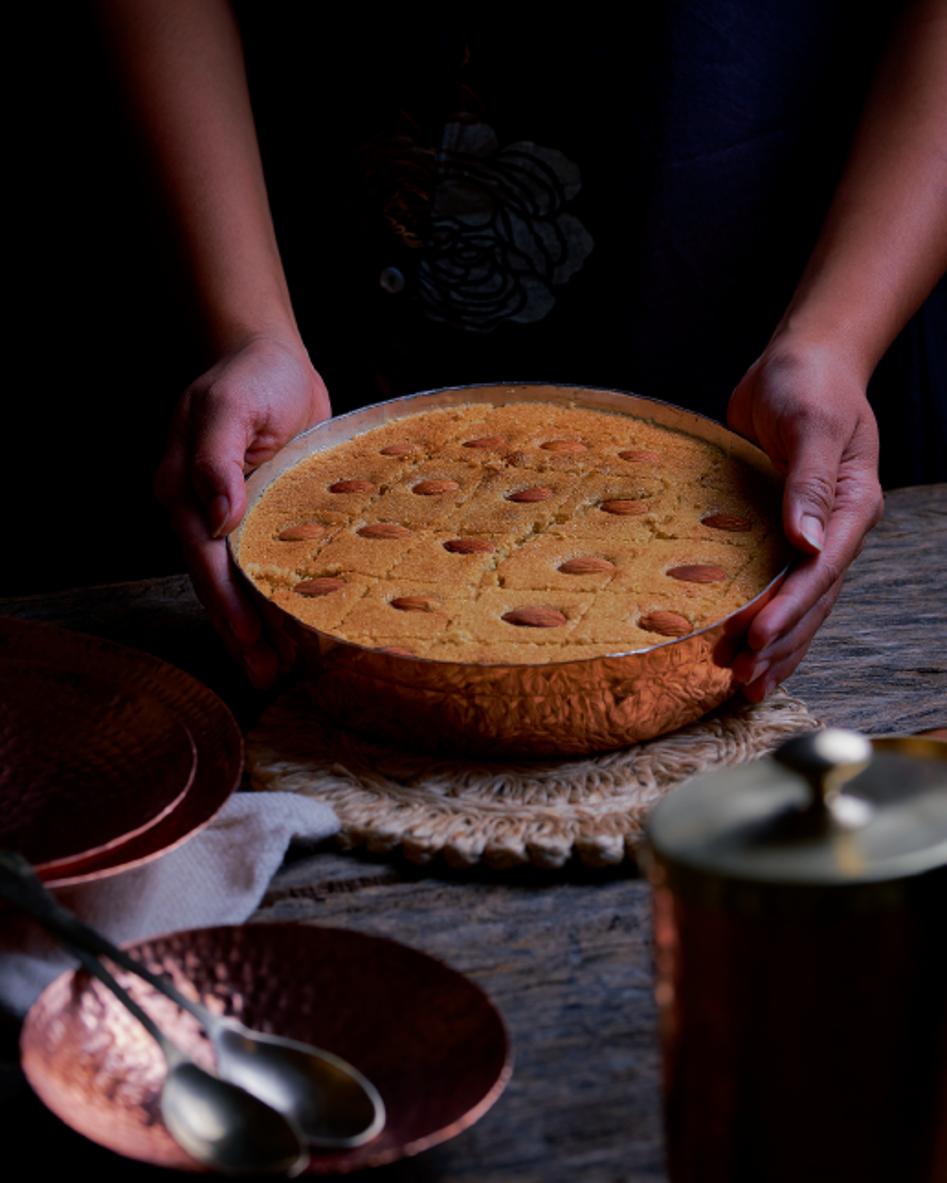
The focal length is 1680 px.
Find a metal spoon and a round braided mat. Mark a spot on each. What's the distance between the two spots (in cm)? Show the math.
Metal spoon: pixel (211, 1105), depth ≈ 51.8 cm
Round braided mat: pixel (500, 793), depth ≈ 70.2 cm
Difference in the image plane ≈ 11.8 cm
Depth difference = 70.2 - 51.8 = 18.4 cm
Total distance = sqrt(difference in the image plane^2 + depth difference^2) = sqrt(11.8^2 + 18.4^2) = 21.9 cm
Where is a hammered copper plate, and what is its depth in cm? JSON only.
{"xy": [285, 998], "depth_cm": 56.1}
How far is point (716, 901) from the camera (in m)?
0.450
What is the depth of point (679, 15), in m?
0.982
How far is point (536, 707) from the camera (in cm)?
69.1
